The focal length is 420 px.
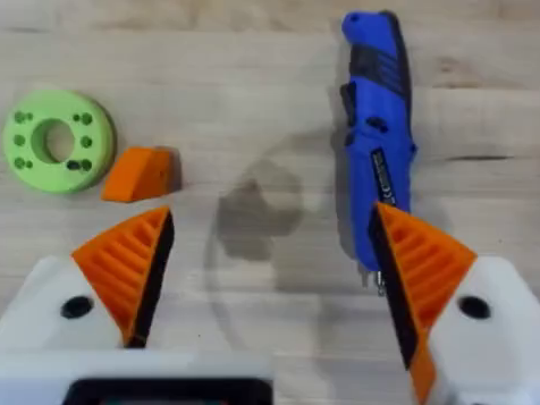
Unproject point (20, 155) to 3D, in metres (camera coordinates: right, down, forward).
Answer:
(-0.208, -0.039, 0.344)

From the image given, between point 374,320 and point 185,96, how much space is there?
0.836 feet

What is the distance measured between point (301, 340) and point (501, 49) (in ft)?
0.988

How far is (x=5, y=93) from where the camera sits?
36.2 cm

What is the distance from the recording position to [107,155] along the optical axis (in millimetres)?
351

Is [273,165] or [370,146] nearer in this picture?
[370,146]

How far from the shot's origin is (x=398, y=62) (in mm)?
316

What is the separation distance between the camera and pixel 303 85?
0.353 meters

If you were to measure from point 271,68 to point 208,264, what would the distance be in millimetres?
179

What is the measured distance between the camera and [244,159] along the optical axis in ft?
1.177

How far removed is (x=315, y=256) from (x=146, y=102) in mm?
199

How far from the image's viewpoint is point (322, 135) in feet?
1.165

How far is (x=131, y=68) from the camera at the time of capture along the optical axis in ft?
1.173

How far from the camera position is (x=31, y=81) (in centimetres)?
36.1

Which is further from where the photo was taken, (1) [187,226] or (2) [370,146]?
(1) [187,226]

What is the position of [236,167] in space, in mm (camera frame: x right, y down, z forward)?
(-29, -31, 359)
